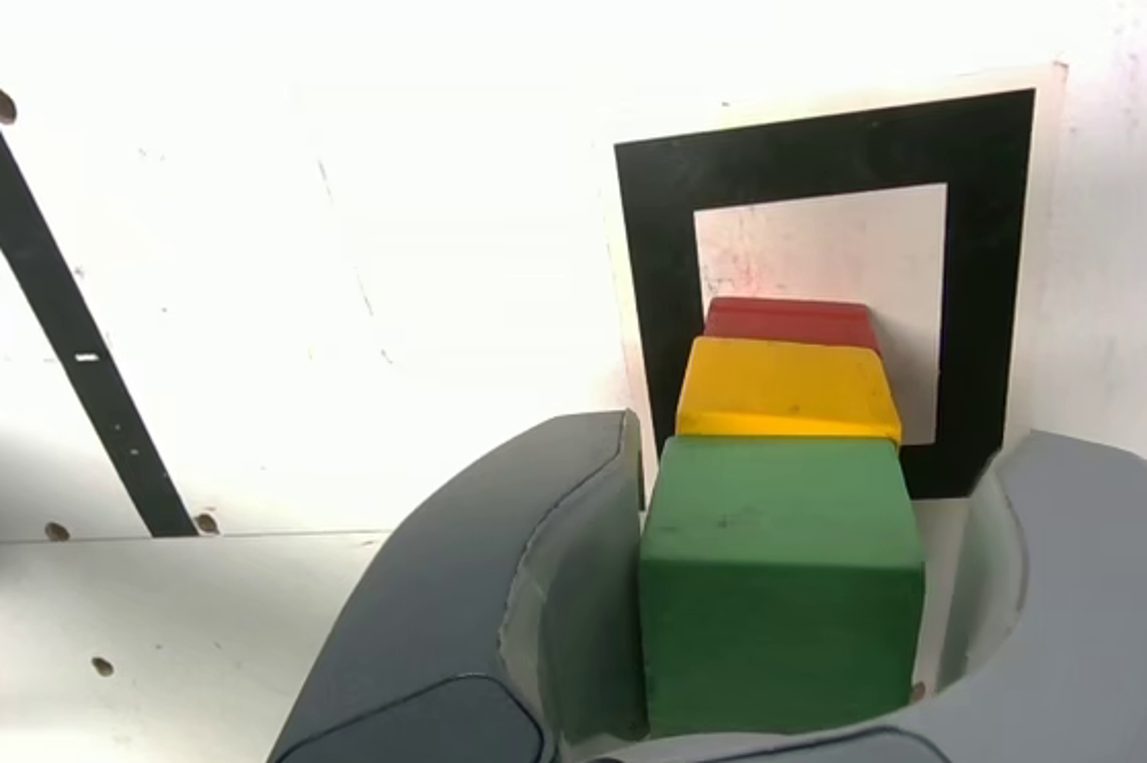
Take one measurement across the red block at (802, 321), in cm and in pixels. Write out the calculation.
Real size ≈ 4.0 cm
Opposite edges: (708, 312), (873, 329)
Size in pixels = √((873 − 708)² + (329 − 312)²) = 166 px
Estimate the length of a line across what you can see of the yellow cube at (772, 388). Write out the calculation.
Real size ≈ 3.9 cm
Opposite edges: (683, 384), (890, 394)
Size in pixels = √((890 − 683)² + (394 − 384)²) = 207 px
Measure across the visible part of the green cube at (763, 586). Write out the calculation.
Real size ≈ 3.9 cm
Opposite edges: (641, 586), (924, 586)
Size in pixels = 924 − 641 = 283 px
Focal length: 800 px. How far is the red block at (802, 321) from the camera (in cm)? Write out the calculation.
Depth = focal length × real size ÷ size in pixels = 800 × 4.0 ÷ 166 = 19.3 cm
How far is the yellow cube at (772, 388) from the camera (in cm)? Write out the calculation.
Depth = focal length × real size ÷ size in pixels = 800 × 3.9 ÷ 207 = 15.1 cm
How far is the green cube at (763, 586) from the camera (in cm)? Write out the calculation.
Depth = focal length × real size ÷ size in pixels = 800 × 3.9 ÷ 283 = 11.0 cm
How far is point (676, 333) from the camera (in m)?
0.221
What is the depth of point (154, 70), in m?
0.207
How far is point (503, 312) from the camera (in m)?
0.226
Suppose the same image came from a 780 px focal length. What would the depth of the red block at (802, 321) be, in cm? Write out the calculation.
Depth = focal length × real size ÷ size in pixels = 780 × 4.0 ÷ 166 = 18.8 cm
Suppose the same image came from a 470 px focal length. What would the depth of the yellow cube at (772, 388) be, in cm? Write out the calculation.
Depth = focal length × real size ÷ size in pixels = 470 × 3.9 ÷ 207 = 8.9 cm
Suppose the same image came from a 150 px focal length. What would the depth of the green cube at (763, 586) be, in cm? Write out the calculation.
Depth = focal length × real size ÷ size in pixels = 150 × 3.9 ÷ 283 = 2.1 cm
